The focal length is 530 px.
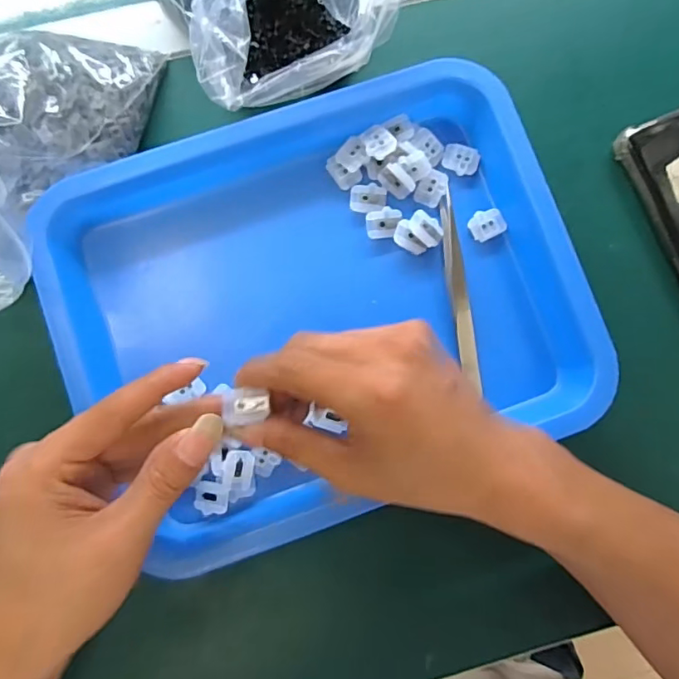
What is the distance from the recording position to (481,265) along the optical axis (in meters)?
0.33

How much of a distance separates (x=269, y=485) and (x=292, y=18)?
281 mm

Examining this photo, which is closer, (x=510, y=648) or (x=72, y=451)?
(x=72, y=451)

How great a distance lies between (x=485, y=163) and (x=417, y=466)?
0.659 ft

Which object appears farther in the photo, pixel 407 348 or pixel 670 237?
pixel 670 237

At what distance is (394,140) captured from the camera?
314 mm

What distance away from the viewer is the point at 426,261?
1.059 feet

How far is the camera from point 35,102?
0.30m

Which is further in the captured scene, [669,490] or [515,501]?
[669,490]

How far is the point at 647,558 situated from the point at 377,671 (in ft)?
0.50

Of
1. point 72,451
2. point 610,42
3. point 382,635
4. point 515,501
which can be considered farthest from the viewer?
point 610,42

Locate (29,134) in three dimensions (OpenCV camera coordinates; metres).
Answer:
(-0.178, -0.118, 0.306)

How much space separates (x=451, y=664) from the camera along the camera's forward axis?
30.0cm

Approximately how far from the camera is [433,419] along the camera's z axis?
0.683 ft

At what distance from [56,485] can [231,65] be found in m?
0.23

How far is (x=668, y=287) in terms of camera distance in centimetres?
32.5

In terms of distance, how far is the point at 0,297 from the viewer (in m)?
0.30

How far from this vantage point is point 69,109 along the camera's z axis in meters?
0.30

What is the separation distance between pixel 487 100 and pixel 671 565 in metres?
0.26

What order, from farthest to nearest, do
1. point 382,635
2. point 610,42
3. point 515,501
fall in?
point 610,42, point 382,635, point 515,501

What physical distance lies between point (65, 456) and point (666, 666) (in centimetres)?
29.8

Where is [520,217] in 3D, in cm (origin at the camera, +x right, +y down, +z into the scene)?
(10.7, -7.2, 31.6)

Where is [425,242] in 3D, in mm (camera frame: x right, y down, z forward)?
(51, -57, 316)
